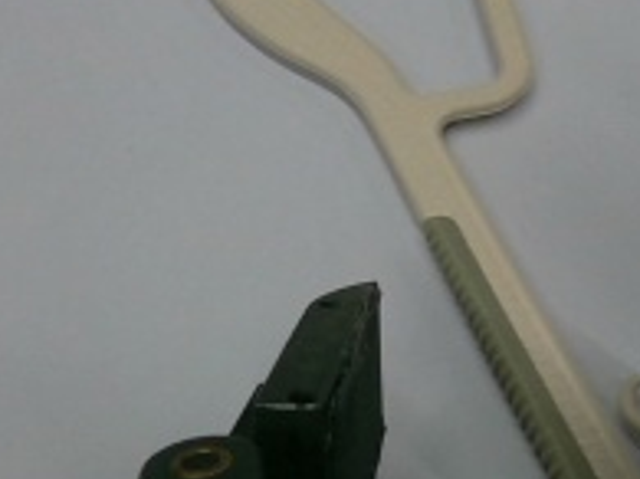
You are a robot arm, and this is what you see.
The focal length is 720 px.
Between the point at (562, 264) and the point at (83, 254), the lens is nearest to the point at (562, 264).
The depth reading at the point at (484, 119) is 142 millimeters.
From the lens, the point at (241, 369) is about 125 millimeters away.
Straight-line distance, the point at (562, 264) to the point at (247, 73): 79 millimeters.
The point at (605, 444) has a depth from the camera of 102 millimeters.
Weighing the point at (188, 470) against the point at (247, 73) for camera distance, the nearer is the point at (188, 470).
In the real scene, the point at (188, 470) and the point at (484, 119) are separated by 98 millimeters, point to point.
